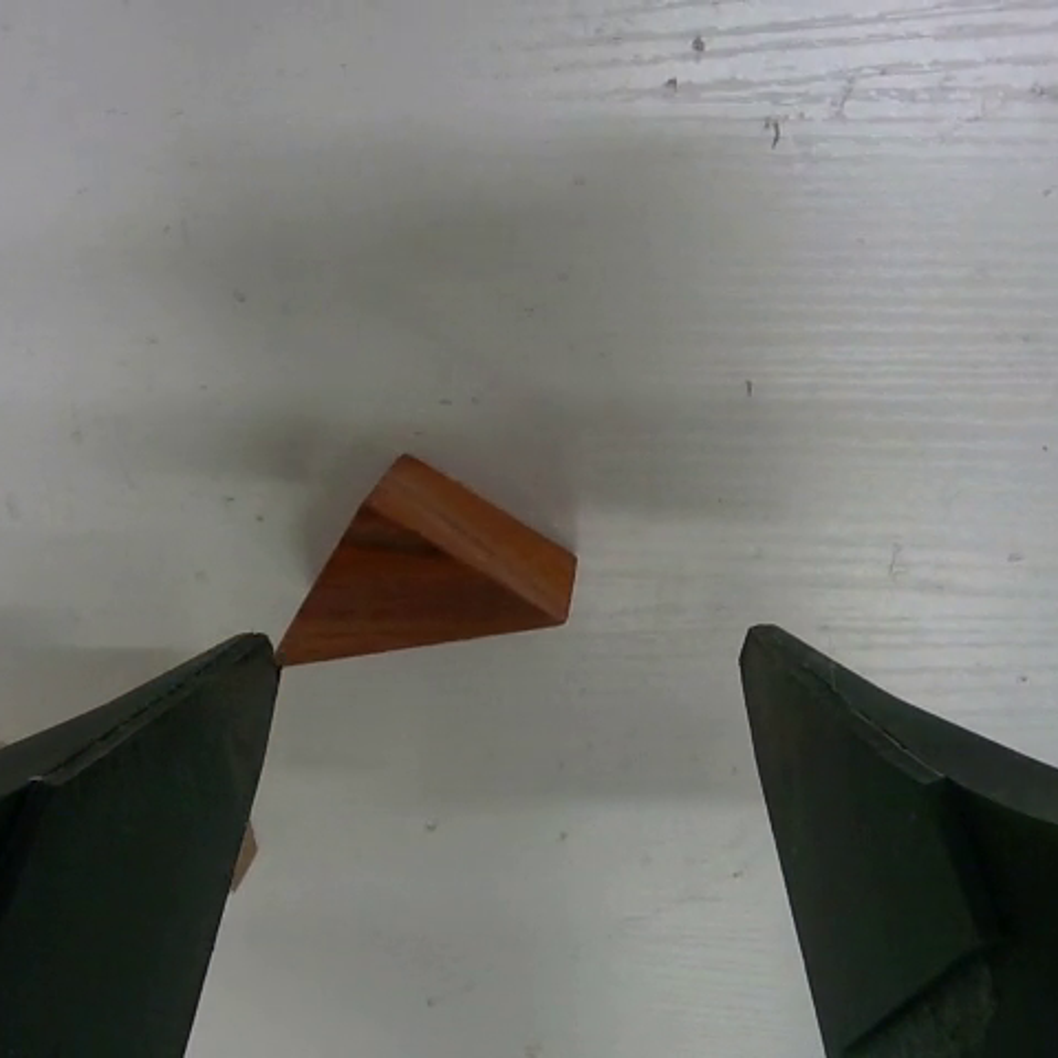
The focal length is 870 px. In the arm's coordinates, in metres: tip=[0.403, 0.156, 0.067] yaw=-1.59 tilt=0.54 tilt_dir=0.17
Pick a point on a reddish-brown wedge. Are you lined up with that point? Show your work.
Reddish-brown wedge: pixel (428, 578)
Where the gripper would land: (514, 627)
Offset right in the image ≈ -0.015 m
Offset up in the image ≈ 0.009 m
Image right, in the arm's axes = (cos(yaw), sin(yaw)) = (cos(-1.59), sin(-1.59)) = (-0.019, -1.000)
Image up, in the arm's axes = (-sin(yaw), cos(yaw)) = (1.000, -0.019)
Move = offset right × image right + offset up × image up = -0.015 × (-0.019, -1.000) + 0.009 × (1.000, -0.019) = (0.009, 0.015) m
New position = tip + move = (0.403, 0.156) + (0.009, 0.015) = (0.412, 0.171) m
Length of the move = √(0.009² + 0.015²) = 0.017 m
Lined up (within 0.02 m)? 0.017 < 0.02, so yes
